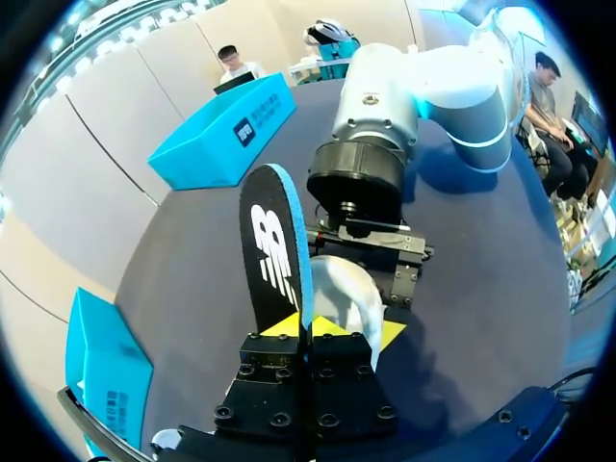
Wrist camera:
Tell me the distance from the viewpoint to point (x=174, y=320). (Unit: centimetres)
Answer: Around 27.7 centimeters.
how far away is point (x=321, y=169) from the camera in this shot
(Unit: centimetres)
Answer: Around 12.3 centimeters.
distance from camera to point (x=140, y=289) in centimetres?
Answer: Around 35.1 centimeters.
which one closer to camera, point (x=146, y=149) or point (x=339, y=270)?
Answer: Point (x=339, y=270).
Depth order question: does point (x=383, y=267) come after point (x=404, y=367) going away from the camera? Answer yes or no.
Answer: Yes.
